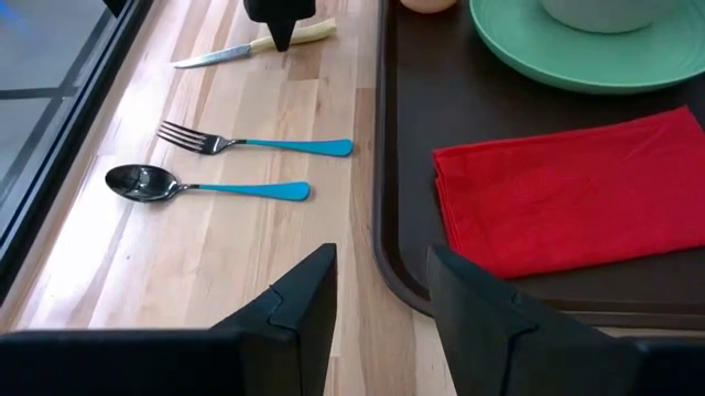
**Question:** In a straight line, how far is the tray seen at (456, 99) from the fingertips?
(A) 298 millimeters
(B) 111 millimeters
(C) 182 millimeters
**Answer:** A

**Question:** In this wrist-cam shot, is the fork seen at (204, 143) on the left or the right side of the fingers?
(A) right
(B) left
**Answer:** B

**Question:** Would you say the spoon seen at (140, 182) is left or right of the gripper?
(A) left
(B) right
**Answer:** A

**Question:** Tool tip moves 500 millimeters along its heading. Still short of the spoon seen at (140, 182) afterwards?
(A) Yes
(B) No
**Answer:** B

